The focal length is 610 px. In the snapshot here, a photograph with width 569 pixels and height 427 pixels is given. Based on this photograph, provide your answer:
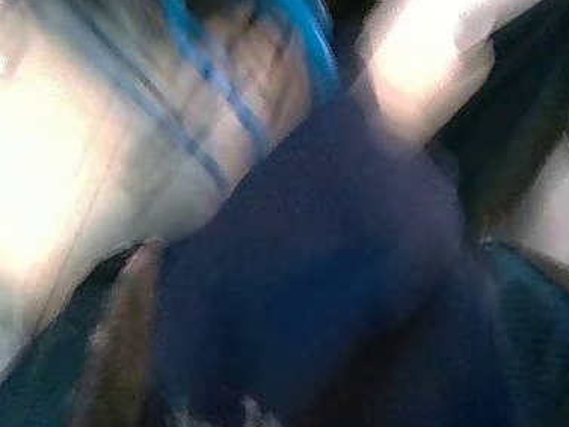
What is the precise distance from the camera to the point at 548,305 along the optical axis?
0.296 feet

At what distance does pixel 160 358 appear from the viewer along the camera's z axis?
91 millimetres

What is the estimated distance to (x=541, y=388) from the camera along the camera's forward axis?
0.083m

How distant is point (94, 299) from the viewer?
0.287 ft

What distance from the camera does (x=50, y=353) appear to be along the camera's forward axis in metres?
0.077

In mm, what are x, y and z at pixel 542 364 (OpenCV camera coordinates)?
(36, 21, 85)

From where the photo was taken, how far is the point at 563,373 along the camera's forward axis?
8.2 cm

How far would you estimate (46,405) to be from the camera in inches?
2.77

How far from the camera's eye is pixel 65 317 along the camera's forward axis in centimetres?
8.4

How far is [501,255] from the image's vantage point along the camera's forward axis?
0.103 meters

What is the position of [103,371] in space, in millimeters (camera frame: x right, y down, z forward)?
(-23, 20, 78)
